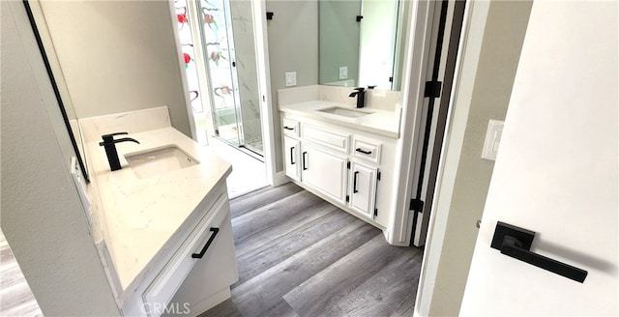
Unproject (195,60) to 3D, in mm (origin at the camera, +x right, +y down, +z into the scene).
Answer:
(-1870, -1616, 4574)

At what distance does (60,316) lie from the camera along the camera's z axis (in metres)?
0.51

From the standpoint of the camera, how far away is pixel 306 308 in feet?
5.14

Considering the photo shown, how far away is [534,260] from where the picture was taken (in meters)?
0.60

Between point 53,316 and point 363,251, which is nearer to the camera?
point 53,316

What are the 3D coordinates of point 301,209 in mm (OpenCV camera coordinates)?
(-76, 468, 2564)

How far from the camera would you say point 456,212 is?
1059 mm

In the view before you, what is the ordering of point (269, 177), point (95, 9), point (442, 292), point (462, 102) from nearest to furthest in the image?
1. point (462, 102)
2. point (442, 292)
3. point (95, 9)
4. point (269, 177)

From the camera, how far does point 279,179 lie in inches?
118

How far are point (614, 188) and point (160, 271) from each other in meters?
1.07

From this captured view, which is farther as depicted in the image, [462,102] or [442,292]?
[442,292]

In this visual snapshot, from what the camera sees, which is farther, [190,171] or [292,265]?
[292,265]

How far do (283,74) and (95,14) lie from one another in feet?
4.76

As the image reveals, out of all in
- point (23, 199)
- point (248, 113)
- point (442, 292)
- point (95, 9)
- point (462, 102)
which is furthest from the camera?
point (248, 113)

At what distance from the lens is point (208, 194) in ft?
3.53

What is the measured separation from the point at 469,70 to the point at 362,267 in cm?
141

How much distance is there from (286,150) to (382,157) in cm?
118

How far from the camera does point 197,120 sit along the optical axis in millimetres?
4801

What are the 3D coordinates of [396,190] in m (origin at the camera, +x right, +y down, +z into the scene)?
(0.59, 0.22, 1.90)

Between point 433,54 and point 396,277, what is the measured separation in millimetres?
1368

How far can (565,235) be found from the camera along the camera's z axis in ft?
1.90

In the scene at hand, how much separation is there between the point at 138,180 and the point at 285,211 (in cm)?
147

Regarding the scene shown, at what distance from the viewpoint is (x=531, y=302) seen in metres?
0.66
